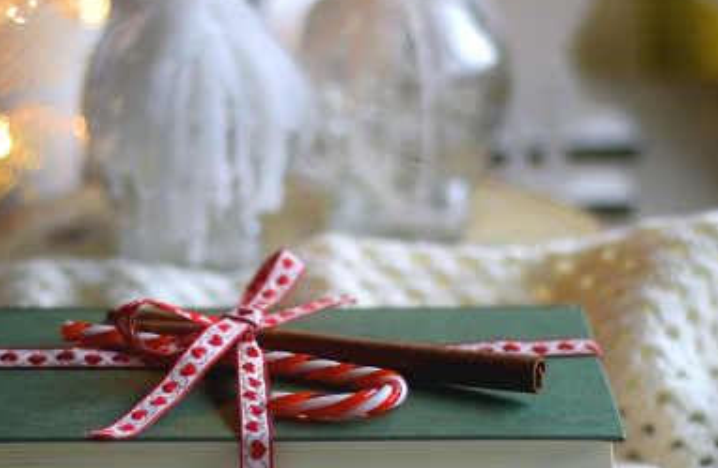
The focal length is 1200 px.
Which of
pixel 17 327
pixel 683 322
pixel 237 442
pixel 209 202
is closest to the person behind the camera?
pixel 237 442

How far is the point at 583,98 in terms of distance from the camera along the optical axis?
5.93ft

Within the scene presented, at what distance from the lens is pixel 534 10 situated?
211cm

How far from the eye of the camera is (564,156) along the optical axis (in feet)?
4.91

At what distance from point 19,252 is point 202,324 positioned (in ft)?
1.53

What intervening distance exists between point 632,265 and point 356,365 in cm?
26

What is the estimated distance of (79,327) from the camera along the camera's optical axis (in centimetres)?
59

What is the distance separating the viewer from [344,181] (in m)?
0.99

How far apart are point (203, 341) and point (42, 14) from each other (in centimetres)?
64

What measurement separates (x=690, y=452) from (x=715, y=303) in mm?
106

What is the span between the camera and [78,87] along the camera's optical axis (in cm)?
118

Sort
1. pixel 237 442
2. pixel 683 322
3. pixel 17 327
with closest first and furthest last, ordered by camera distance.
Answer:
pixel 237 442 → pixel 17 327 → pixel 683 322

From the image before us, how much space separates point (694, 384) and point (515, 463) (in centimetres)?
22

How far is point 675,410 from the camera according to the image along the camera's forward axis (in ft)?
2.27

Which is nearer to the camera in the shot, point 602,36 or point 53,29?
point 53,29

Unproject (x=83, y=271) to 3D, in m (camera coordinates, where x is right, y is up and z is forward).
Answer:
(-0.18, -0.02, 0.78)

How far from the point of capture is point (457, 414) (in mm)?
534

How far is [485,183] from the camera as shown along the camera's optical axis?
1.15 m

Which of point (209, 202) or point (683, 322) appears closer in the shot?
point (683, 322)

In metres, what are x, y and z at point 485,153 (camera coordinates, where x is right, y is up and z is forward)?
(0.11, 0.07, 1.01)

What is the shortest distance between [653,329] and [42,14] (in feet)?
2.16

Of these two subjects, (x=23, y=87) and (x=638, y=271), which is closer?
(x=638, y=271)

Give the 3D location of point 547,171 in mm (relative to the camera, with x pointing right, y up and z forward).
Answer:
(234, 77, 1505)
